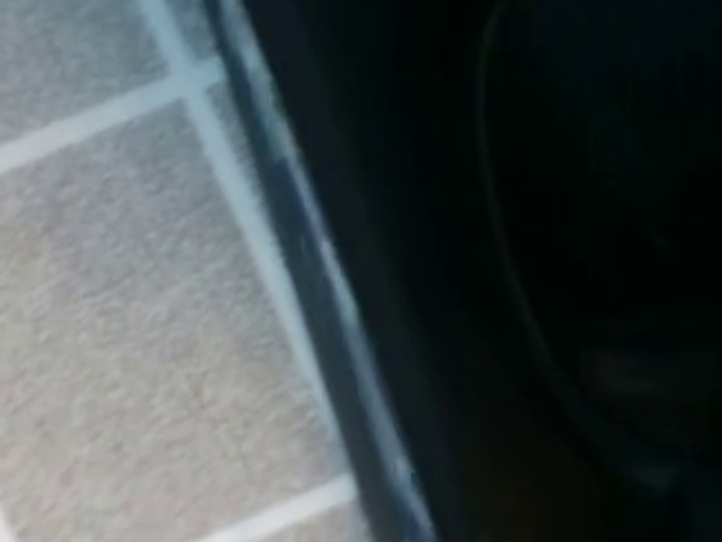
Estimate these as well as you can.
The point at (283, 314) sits 15 cm from the camera.
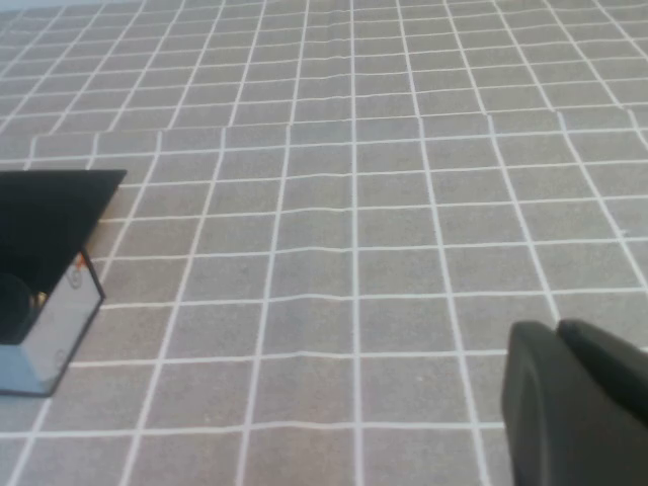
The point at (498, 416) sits 26 cm from the camera.
